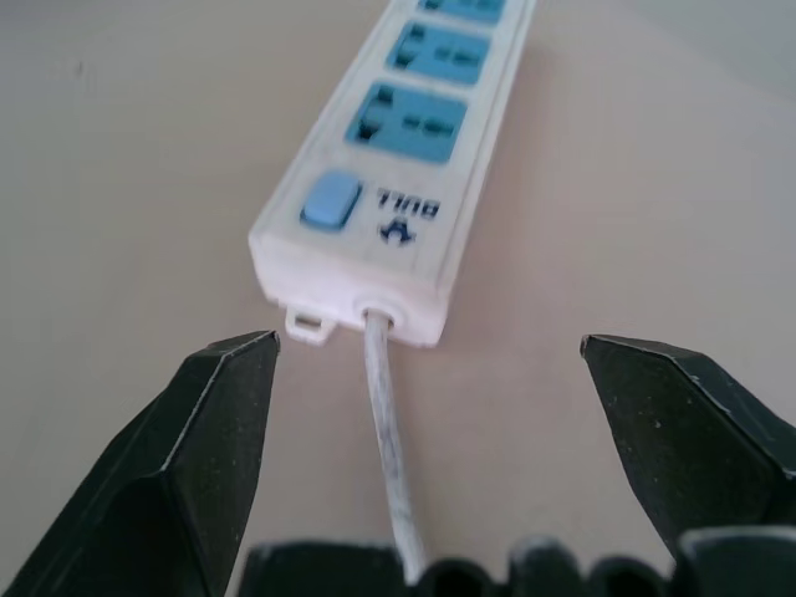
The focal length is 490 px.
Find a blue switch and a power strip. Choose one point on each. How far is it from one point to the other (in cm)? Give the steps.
Blue switch: pixel (336, 192), depth ≈ 14.2 cm
Power strip: pixel (361, 230), depth ≈ 14.0 cm
Gap across the image ≈ 1.4 cm
Depth gap = 14.2 − 14.0 = 0.2 cm
Total distance = √(gap across the image² + depth gap²) = √(1.4² + 0.2²) = 1.4 cm
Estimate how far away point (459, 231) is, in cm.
14.6
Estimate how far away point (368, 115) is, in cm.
16.3
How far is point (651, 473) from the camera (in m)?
0.080
